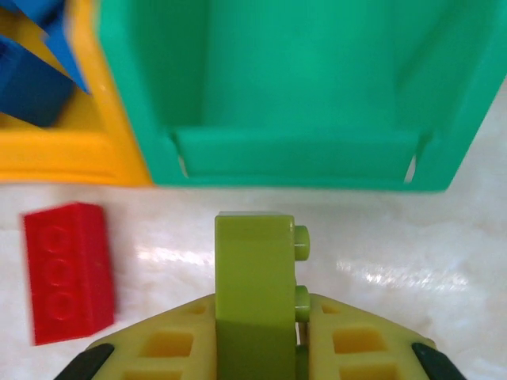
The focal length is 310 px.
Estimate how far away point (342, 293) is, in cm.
15.0
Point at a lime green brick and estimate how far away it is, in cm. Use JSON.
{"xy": [253, 277], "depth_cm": 7.8}
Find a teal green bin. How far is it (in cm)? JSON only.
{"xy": [316, 161], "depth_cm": 12.0}
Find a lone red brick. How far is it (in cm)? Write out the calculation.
Pixel: (67, 269)
Opposite edges: (64, 205), (75, 338)
Span in pixels = sqrt((75 - 64)^2 + (338 - 205)^2) = 133 px
True span ≈ 6.3 cm
Distance from the camera = focal length * true span / span in pixels = 310 * 6.3 / 133 = 14.7 cm
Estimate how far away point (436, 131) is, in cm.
10.6
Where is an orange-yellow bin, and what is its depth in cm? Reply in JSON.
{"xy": [70, 154], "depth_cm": 13.3}
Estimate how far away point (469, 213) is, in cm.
14.6
